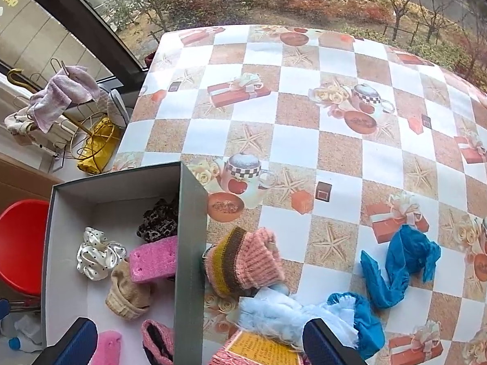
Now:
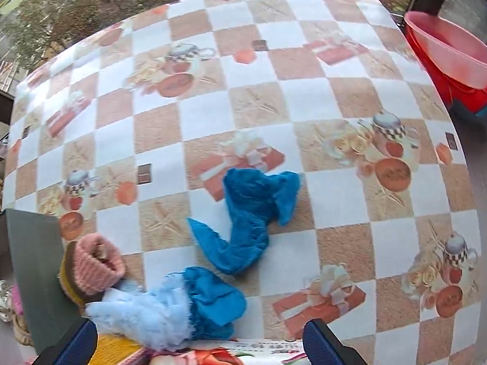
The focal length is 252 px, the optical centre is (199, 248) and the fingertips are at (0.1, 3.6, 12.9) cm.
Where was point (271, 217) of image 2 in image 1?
[412, 272]
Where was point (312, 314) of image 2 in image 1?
[409, 355]
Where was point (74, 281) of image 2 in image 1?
[232, 269]
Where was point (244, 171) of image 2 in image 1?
[415, 231]
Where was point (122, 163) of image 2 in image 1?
[301, 171]
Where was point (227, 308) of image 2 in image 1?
[378, 335]
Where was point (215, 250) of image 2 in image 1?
[384, 286]
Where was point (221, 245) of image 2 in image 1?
[386, 283]
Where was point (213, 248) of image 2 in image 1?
[383, 284]
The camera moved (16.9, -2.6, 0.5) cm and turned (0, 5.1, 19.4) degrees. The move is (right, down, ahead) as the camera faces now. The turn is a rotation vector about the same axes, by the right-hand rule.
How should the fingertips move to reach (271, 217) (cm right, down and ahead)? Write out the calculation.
Same point in image 1: (412, 272)
Lens distortion: too large to triangulate
Estimated depth ≈ 25.2 cm
Right of the camera ≈ 7.5 cm
Down from the camera ≈ -3.2 cm
Offset = (right, down, depth) - fingertips = (7.5, -3.2, 25.2) - (0.1, 3.6, 12.9) = (7.4, -6.8, 12.3) cm
Would closing now pinch that exact spot? no
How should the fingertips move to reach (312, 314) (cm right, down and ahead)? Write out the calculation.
Same point in image 1: (409, 355)
Lens distortion: too large to triangulate
Estimated depth ≈ 24.3 cm
Right of the camera ≈ 12.1 cm
Down from the camera ≈ 7.1 cm
Offset = (right, down, depth) - fingertips = (12.1, 7.1, 24.3) - (0.1, 3.6, 12.9) = (12.0, 3.5, 11.4) cm
Would closing now pinch that exact spot? no
